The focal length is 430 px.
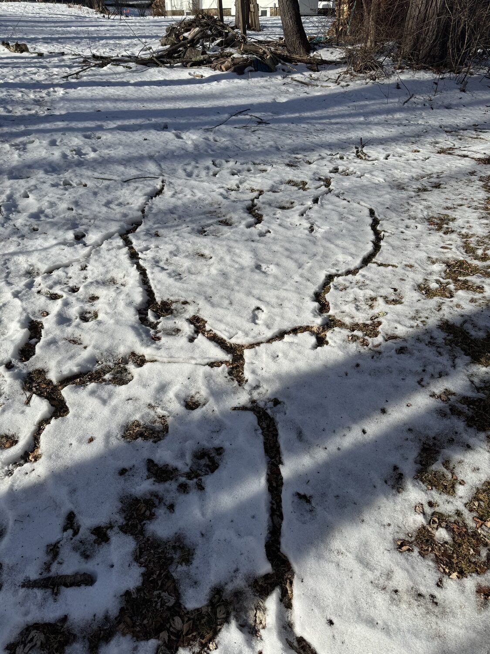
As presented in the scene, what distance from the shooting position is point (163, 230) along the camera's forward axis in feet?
10.8

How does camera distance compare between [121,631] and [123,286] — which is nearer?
[121,631]

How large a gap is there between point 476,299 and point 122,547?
7.35ft

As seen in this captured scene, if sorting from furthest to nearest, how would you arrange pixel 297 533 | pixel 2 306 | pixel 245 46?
pixel 245 46
pixel 2 306
pixel 297 533

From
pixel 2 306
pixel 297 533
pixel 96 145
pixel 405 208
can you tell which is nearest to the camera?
pixel 297 533

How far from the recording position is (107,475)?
1732 millimetres

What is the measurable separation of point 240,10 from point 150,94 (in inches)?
170

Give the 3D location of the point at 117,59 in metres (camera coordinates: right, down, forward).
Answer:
(-2.13, -4.45, 7.17)

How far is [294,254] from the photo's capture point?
3014 millimetres

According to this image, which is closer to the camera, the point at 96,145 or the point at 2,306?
the point at 2,306

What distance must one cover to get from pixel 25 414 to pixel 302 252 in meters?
1.99

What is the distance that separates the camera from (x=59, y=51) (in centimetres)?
793

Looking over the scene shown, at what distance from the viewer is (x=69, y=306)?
100 inches

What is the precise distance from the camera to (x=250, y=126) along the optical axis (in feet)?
17.4

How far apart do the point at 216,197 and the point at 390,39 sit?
5563 millimetres

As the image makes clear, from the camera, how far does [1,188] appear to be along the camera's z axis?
12.0ft

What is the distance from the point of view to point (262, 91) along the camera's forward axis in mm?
6352

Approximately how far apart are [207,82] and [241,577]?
6818mm

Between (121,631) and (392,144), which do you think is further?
(392,144)

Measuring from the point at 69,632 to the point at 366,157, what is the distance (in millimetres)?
4750

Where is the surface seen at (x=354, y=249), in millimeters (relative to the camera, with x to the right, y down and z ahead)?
(777, -549, 3057)

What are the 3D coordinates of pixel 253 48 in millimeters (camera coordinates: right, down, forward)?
(146, -4651, 7195)

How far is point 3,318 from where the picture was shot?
2.44m
